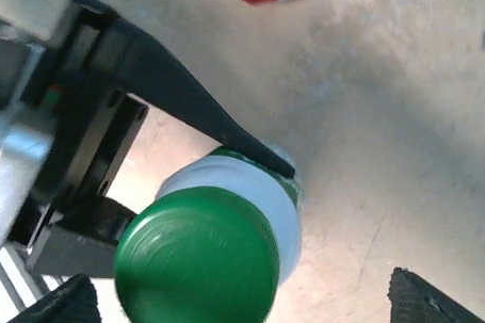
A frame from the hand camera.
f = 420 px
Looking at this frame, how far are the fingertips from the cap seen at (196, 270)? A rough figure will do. Roughly 12 millimetres.
